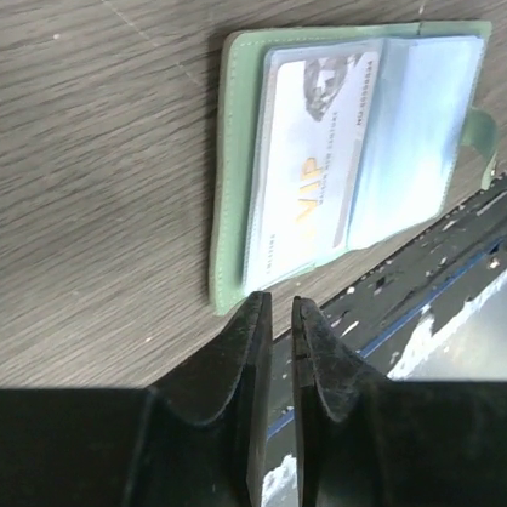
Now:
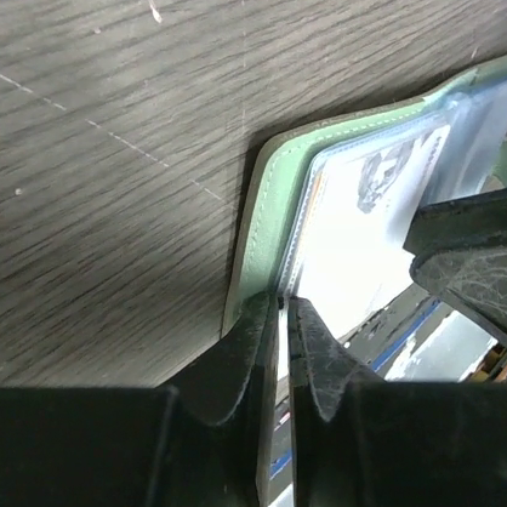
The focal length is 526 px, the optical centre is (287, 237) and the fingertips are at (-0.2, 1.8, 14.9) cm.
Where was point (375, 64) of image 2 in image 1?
[319, 0]
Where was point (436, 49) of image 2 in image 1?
out of view
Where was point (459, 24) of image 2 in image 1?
out of view
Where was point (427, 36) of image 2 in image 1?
out of view
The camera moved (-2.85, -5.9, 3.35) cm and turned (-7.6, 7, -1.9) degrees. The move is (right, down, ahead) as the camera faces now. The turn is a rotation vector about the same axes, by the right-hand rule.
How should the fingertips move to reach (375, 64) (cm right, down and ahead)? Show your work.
Same point in image 1: (319, 0)
Lens distortion: small
With the camera's turn undone = (319, 0) rotated by (7.6, -7, 1.9) degrees = (264, -89)
Parallax in y = -89 - 64 = -153 px
Pixels from centre = -89 - 237 = -326 px
Depth = (focal length * move down - pixels from centre * move ahead) / parallax = (526 * (-5.9) - (-326) * 3.35) / (-153) = (-3103.4 - (-1092.1)) / (-153) = -2011.3 / (-153) = 13.1 cm
Right of the camera = (x - centre x) * depth / focal length = (375 - 287) * 13.1 / 526 = 2.2 cm
Down from the camera = (y - centre y) * depth / focal length = (64 - 237) * 13.1 / 526 = -4.3 cm
Offset = (right, down, depth) - fingertips = (2.2, -4.3, 13.1) - (-0.2, 1.8, 14.9) = (2.4, -6.1, -1.8) cm
Between the fingers? no
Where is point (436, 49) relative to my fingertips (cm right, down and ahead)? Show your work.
Same point in image 1: out of view, so can't triangulate
Depth by eye: about 15.0 cm
Right of the camera = (x - centre x) * depth / focal length = (436 - 287) * 15.0 / 526 = 4.2 cm
Down from the camera = (y - centre y) * depth / focal length = (49 - 237) * 15.0 / 526 = -5.4 cm
Offset = (right, down, depth) - fingertips = (4.2, -5.4, 15.0) - (-0.2, 1.8, 14.9) = (4.4, -7.2, 0.1) cm
Between the fingers? no
